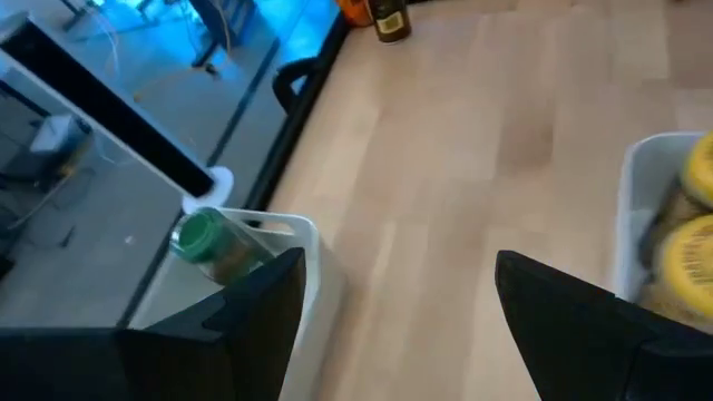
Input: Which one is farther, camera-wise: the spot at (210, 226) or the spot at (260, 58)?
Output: The spot at (260, 58) is further away.
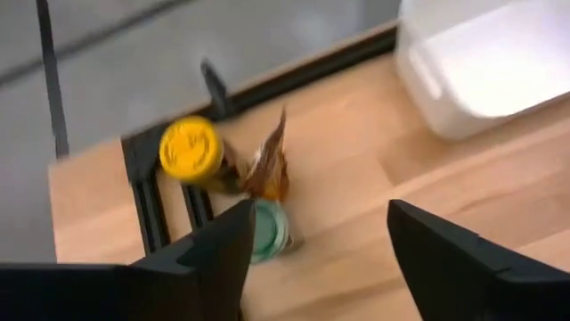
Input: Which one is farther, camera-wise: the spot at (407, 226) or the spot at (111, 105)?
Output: The spot at (111, 105) is further away.
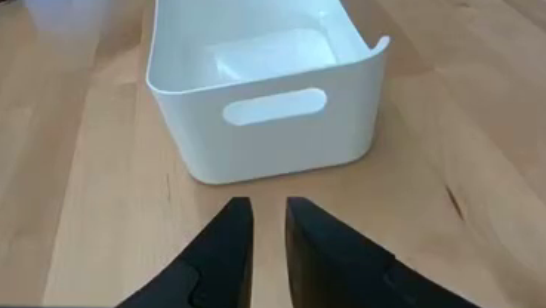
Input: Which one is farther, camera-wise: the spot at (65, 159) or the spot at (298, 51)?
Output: The spot at (298, 51) is further away.
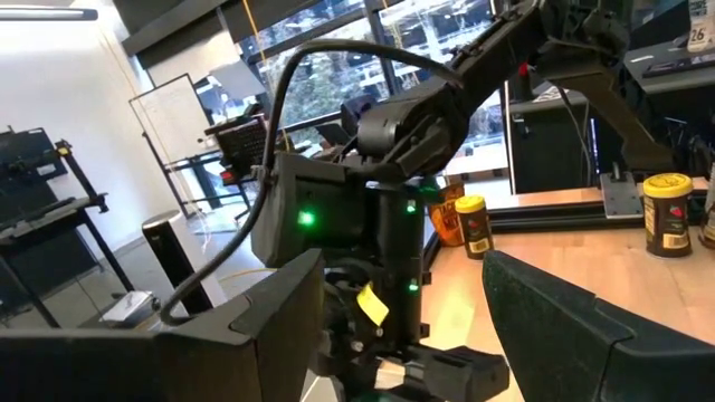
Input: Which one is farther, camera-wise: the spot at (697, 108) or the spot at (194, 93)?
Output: The spot at (194, 93) is further away.
